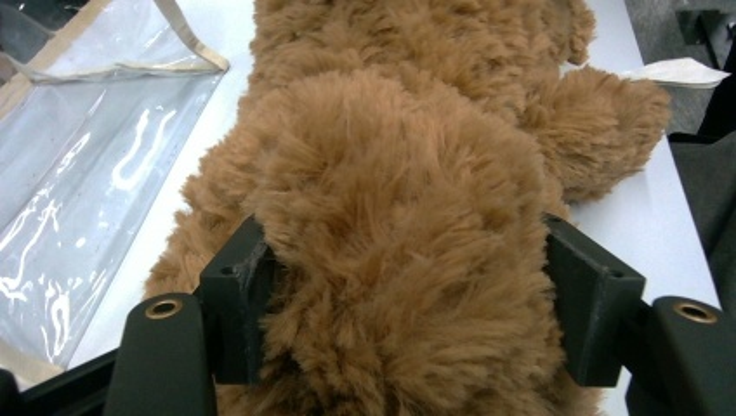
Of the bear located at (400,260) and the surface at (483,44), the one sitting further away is the surface at (483,44).
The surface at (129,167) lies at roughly 10.6 in from the camera.
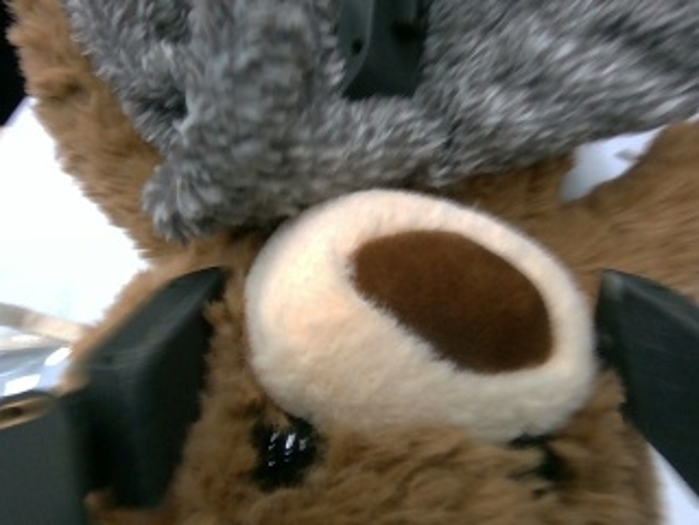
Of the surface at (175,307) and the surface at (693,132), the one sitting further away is the surface at (693,132).
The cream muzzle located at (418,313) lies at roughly 3.0 in from the camera.
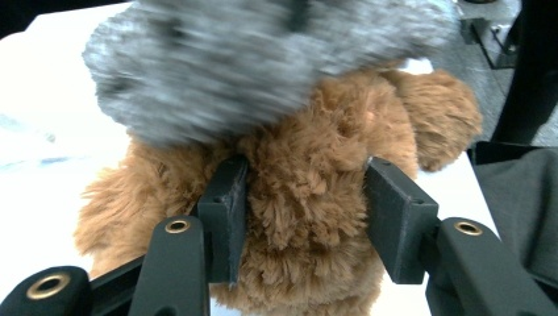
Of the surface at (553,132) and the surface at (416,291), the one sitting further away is the surface at (553,132).
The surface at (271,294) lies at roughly 3.6 in from the camera.
